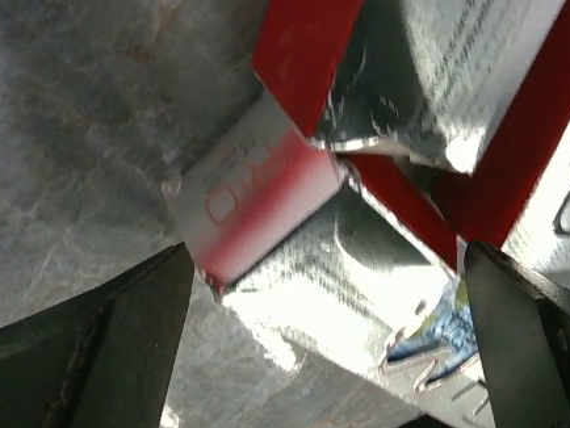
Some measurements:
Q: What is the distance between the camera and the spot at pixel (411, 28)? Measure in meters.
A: 0.10
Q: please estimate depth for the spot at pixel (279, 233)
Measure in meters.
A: 0.12
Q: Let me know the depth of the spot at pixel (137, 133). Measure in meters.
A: 0.14
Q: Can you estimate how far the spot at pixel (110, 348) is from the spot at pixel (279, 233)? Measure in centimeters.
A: 4
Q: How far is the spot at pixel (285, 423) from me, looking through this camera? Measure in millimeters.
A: 241
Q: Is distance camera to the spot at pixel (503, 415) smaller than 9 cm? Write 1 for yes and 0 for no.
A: 0
